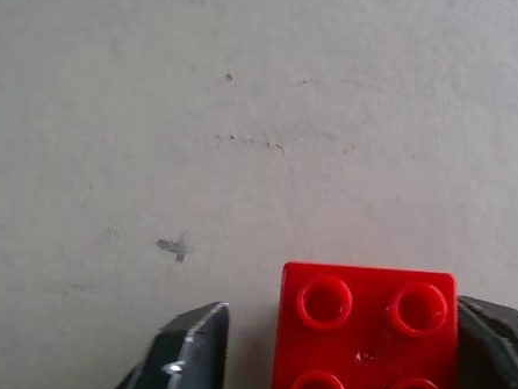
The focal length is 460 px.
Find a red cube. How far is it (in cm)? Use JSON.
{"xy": [366, 351], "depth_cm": 8.6}
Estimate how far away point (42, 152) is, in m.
0.128
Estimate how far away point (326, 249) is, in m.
0.121
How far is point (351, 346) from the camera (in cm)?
8.6
